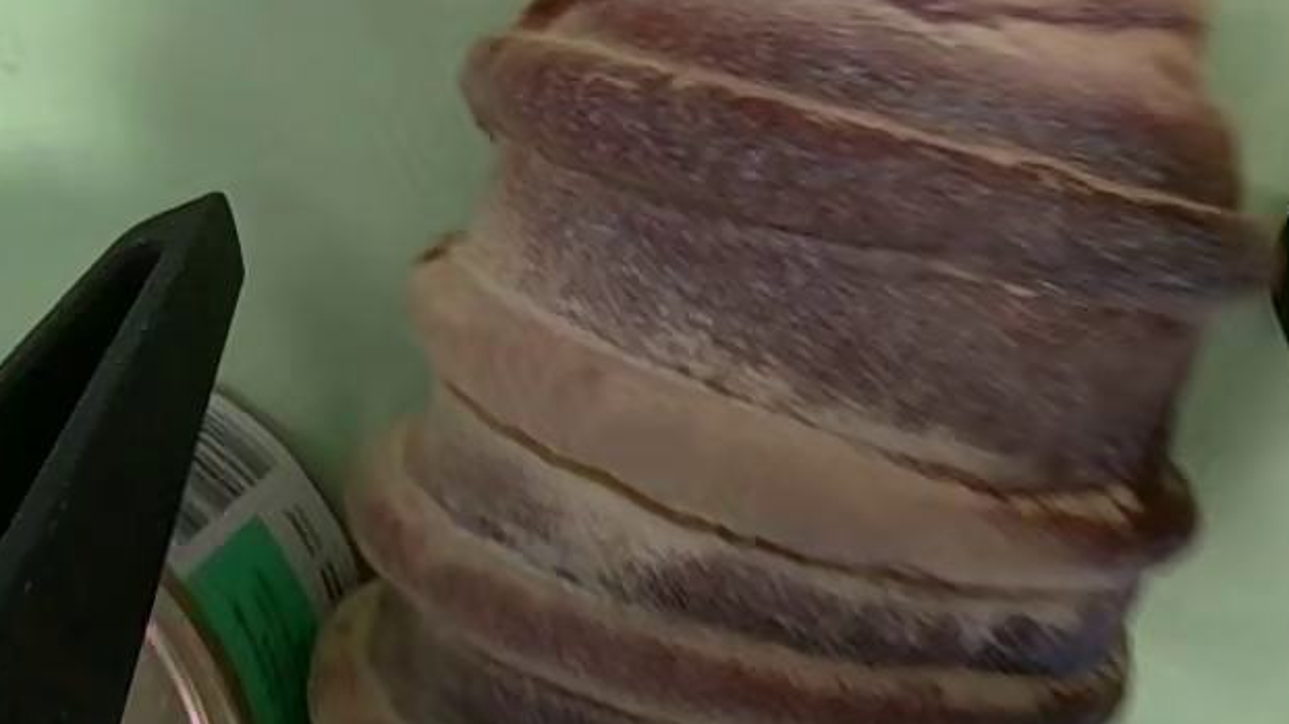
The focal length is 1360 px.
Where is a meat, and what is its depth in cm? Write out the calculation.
Location: (775, 507)
Endpoints: (433, 390), (1138, 588)
Apparent size = √((1138 − 433)² + (588 − 390)²) = 732 px
Actual size ≈ 5.7 cm
Depth = focal length × actual size ÷ apparent size = 1360 × 5.7 ÷ 732 = 10.6 cm
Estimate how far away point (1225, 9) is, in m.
0.131
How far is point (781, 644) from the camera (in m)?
0.101
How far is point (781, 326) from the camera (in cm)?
9.9
